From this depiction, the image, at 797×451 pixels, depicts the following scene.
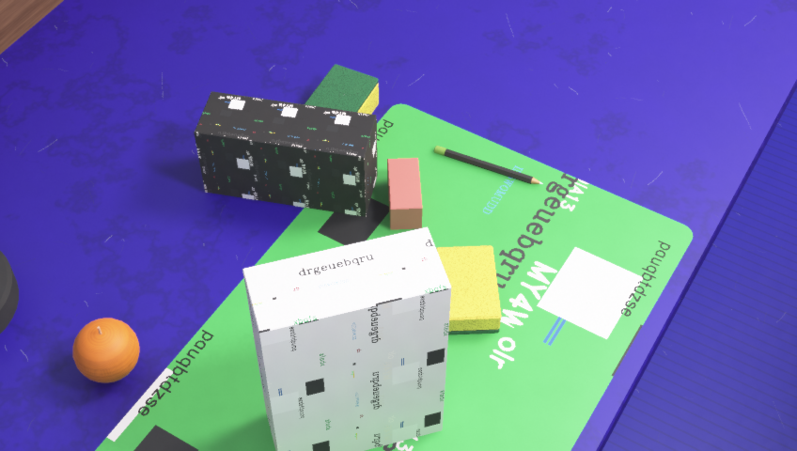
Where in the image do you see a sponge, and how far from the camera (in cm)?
(472, 289), 115.8 cm

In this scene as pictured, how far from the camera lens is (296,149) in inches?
46.89

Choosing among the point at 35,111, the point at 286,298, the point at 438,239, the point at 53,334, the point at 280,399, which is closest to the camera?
the point at 286,298

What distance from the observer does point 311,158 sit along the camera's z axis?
1196mm

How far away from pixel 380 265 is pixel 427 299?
1.82 inches

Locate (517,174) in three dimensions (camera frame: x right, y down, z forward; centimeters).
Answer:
(13.0, -5.6, 128.1)

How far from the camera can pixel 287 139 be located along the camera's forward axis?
3.920 ft

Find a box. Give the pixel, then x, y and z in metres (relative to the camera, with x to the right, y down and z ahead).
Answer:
(288, 153), at (-0.113, -0.073, 1.198)

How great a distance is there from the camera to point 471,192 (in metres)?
1.276

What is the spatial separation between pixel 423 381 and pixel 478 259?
0.205m

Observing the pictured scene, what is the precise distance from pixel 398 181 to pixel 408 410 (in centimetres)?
28.7

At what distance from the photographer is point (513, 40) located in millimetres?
1431

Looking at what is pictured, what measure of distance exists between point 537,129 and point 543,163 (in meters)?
0.053

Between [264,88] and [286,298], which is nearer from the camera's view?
[286,298]

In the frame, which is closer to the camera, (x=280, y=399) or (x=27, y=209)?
(x=280, y=399)

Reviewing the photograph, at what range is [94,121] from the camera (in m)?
1.343

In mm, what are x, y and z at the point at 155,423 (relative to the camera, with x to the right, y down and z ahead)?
(-226, 184, 1095)

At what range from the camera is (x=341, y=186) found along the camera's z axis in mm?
1221

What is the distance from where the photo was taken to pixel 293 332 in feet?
2.955
